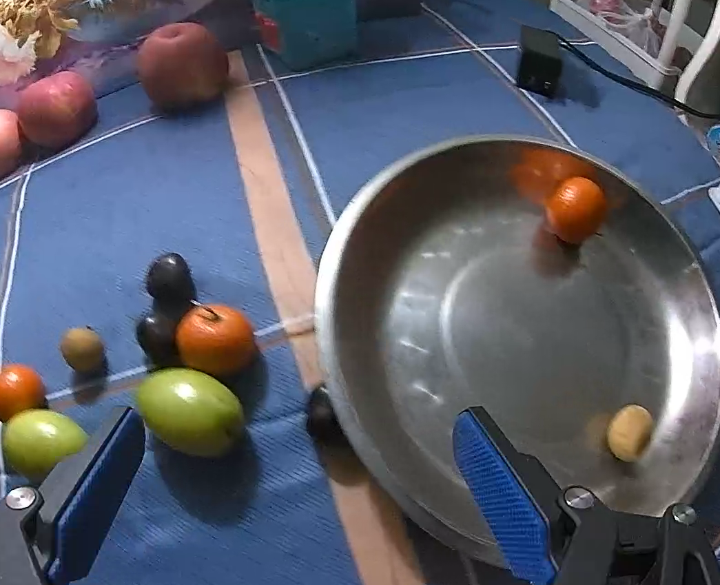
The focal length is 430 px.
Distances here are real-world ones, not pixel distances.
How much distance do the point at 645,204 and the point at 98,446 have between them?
296mm

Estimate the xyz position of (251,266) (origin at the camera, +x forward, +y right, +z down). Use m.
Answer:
(0.232, -0.061, -0.015)

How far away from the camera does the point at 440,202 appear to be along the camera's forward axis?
24.3cm

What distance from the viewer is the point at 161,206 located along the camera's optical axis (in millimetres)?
256

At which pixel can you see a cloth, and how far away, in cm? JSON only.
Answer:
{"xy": [80, 247], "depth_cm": 24.2}

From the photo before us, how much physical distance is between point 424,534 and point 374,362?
0.279 ft

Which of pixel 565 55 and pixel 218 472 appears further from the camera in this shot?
pixel 565 55

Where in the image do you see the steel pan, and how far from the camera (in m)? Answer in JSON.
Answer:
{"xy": [504, 316], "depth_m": 0.219}

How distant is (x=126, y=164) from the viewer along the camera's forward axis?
28.0 cm

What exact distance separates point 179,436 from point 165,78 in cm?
27.0

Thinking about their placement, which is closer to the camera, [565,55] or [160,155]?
[160,155]

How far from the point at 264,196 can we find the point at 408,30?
26.5 cm

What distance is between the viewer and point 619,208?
23.4 cm

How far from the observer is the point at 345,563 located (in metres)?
0.16

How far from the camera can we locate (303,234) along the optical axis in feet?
0.80

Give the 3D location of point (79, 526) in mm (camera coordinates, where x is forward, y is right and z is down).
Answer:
(60, -53, 47)

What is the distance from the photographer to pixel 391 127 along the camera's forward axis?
0.29m

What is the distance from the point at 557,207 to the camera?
0.737ft

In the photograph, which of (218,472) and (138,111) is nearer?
(218,472)
